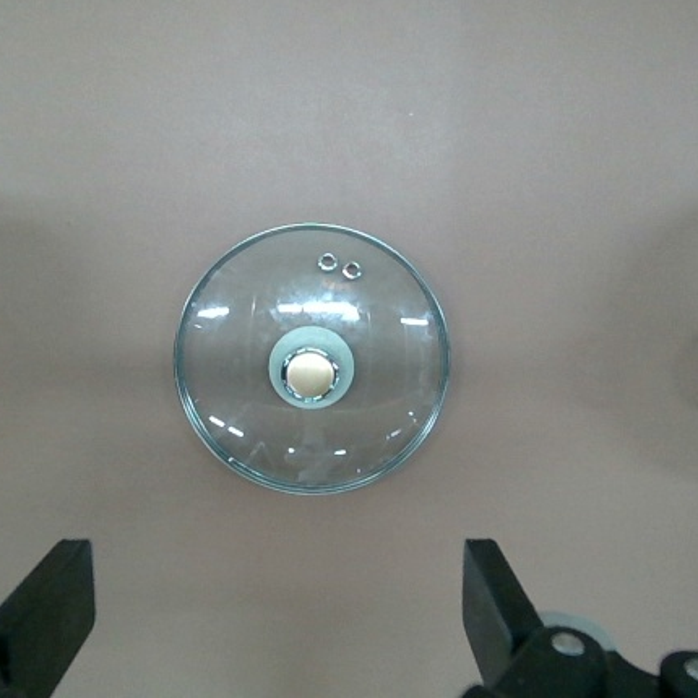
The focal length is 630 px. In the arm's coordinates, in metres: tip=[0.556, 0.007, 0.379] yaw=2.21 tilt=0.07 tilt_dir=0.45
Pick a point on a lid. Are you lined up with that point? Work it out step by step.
Lid: pixel (312, 340)
Spot straight below the gripper: (314, 316)
Error right in the picture ≈ -0.001 m
Error up in the picture ≈ -0.014 m
Picture right, in the arm's axes = (cos(yaw), sin(yaw)) = (cos(2.21), sin(2.21)) = (-0.597, 0.803)
Picture up, in the arm's axes = (-sin(yaw), cos(yaw)) = (-0.803, -0.597)
Move = error right * picture right + error up * picture up = -0.001 * (-0.597, 0.803) + (-0.014) * (-0.803, -0.597) = (0.012, 0.008) m
Goal = tip + move = (0.556, 0.007) + (0.012, 0.008) = (0.568, 0.015) m
Length of the move = sqrt(0.012^2 + 0.008^2) = 0.014 m
Lined up (within 0.02 m)? 0.014 < 0.02, so yes
